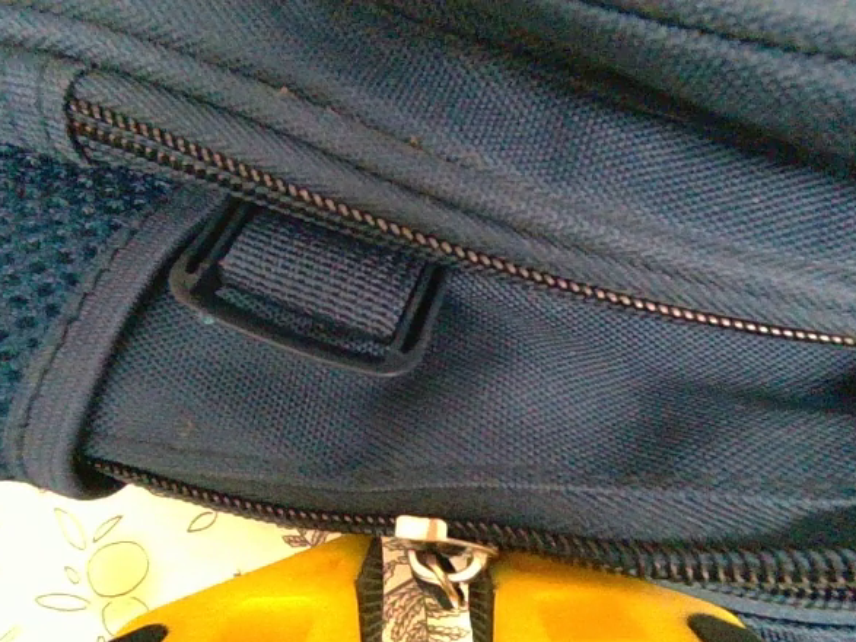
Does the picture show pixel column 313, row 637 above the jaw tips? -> No.
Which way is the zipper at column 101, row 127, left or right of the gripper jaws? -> Left, no doubt.
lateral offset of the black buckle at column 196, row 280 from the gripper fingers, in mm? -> Should be 30 millimetres to the left.
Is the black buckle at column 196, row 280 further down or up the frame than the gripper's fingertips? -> The black buckle at column 196, row 280 is further up in the frame.
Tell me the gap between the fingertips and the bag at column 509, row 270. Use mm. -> Distance is 51 millimetres.
